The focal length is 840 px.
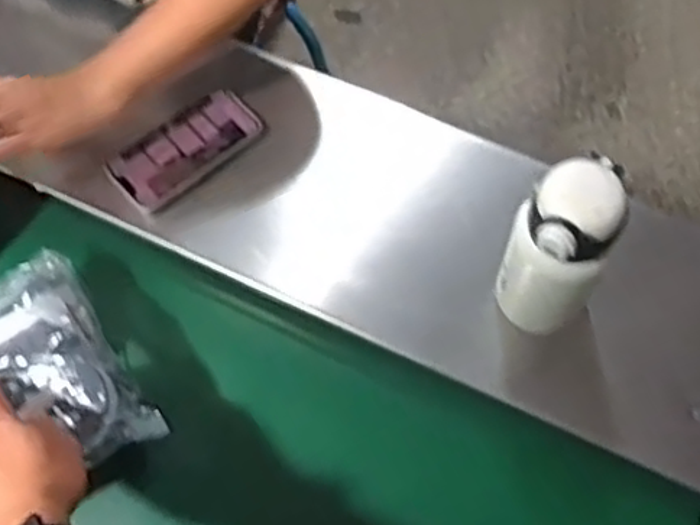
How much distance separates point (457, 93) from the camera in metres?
1.768

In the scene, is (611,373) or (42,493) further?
(611,373)

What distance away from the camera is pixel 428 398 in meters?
0.723

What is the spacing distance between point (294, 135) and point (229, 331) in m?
0.217

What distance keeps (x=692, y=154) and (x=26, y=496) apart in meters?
1.556

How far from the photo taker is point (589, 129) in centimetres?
166.0

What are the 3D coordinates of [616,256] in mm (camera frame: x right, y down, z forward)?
(242, -5, 758)

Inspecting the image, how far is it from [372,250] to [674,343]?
0.972 ft

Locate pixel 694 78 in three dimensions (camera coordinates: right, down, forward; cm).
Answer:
(74.0, -39.3, 180.5)

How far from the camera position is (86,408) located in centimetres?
65.7

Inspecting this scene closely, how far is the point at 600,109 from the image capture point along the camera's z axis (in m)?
1.699

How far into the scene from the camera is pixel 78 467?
0.561 m

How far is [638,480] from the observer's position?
70.3cm

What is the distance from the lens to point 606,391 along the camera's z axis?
0.733 metres

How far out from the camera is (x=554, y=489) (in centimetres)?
69.3

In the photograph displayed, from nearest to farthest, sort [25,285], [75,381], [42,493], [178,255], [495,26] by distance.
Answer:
[42,493] → [75,381] → [25,285] → [178,255] → [495,26]

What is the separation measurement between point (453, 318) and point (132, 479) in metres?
0.335

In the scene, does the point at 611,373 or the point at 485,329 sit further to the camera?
the point at 485,329

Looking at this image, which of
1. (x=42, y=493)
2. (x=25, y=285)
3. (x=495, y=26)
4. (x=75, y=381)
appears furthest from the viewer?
(x=495, y=26)

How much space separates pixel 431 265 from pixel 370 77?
107.9cm

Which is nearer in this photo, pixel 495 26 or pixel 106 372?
pixel 106 372

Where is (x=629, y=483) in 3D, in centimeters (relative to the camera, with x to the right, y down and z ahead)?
(23.8, 18.8, 70.1)

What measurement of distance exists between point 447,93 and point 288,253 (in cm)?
109.1
